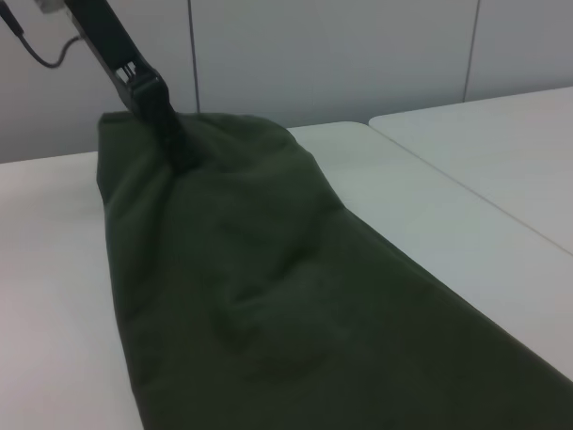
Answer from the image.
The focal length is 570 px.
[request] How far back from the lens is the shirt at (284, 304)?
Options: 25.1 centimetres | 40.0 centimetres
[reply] 40.0 centimetres
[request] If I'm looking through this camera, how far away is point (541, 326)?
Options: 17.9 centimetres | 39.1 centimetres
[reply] 39.1 centimetres
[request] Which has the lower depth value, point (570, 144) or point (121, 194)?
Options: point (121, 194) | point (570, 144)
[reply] point (121, 194)
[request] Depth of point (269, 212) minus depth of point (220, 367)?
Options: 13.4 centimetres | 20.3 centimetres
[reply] 13.4 centimetres
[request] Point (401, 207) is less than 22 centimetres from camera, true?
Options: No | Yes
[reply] No
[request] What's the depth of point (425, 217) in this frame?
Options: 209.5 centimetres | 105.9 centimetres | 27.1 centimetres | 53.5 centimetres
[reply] 53.5 centimetres
